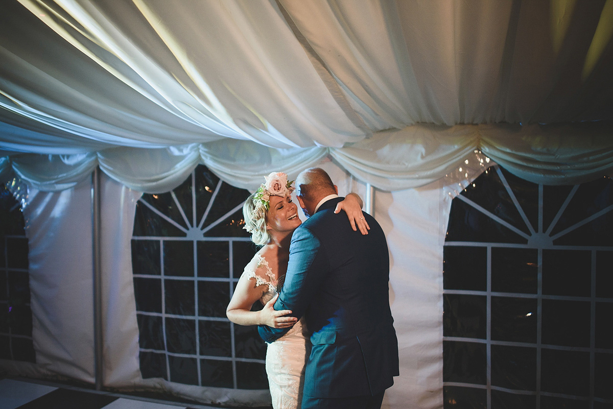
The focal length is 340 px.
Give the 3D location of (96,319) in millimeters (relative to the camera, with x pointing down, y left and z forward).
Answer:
(1170, 2135, 3461)

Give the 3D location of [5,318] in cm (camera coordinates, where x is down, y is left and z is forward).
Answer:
(129, 340, 385)

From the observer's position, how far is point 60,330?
12.0ft

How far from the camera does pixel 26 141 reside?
293 centimetres

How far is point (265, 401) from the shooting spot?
3035 millimetres

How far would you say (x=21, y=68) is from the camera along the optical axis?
1547 millimetres

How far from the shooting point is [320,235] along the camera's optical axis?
146cm

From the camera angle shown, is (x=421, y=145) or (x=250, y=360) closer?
(x=421, y=145)

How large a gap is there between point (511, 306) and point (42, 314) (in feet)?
15.1

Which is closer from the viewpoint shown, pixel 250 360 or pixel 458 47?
pixel 458 47

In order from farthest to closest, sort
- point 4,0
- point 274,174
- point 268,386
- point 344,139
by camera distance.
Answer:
point 268,386
point 344,139
point 274,174
point 4,0

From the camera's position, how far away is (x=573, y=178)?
2365 millimetres

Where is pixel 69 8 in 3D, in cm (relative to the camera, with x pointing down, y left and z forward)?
(-64, 77, 111)

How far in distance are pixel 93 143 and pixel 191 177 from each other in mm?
875

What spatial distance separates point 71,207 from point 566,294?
457 cm

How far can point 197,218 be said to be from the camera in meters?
3.24

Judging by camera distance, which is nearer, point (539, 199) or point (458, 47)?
point (458, 47)

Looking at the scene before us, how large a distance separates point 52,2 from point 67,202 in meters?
3.12

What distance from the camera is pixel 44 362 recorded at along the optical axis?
373 centimetres

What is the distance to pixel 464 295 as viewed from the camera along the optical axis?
2.64m

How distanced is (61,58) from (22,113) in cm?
94

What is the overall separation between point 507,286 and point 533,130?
116cm

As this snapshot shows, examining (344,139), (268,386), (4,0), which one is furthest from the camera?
(268,386)
